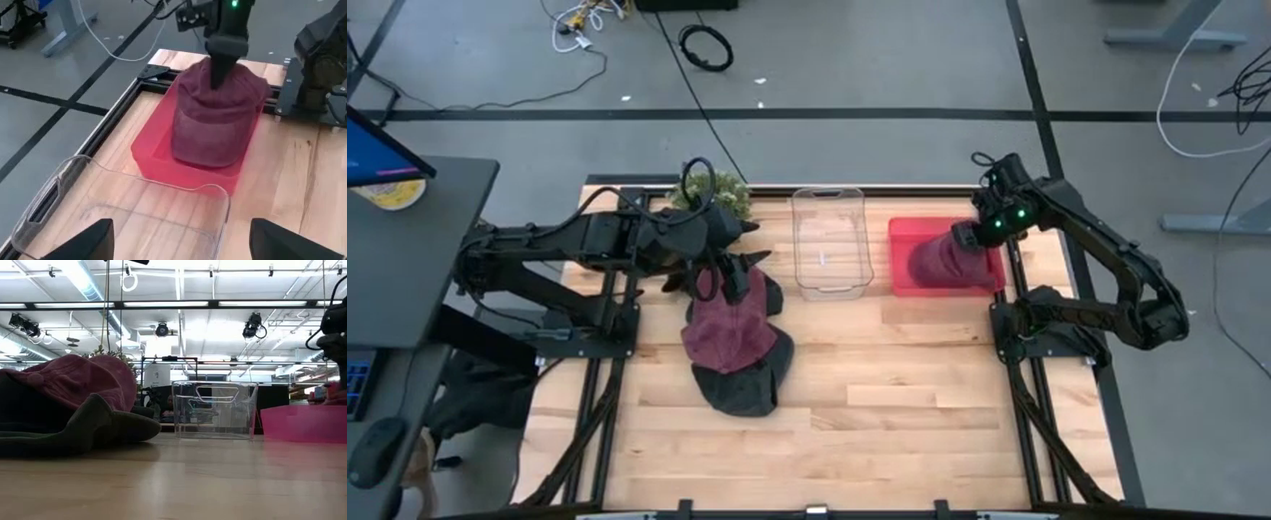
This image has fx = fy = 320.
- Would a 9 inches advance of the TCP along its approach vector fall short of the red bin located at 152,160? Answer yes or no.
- Yes
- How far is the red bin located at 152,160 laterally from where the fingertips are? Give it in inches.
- Left by 0.6 inches
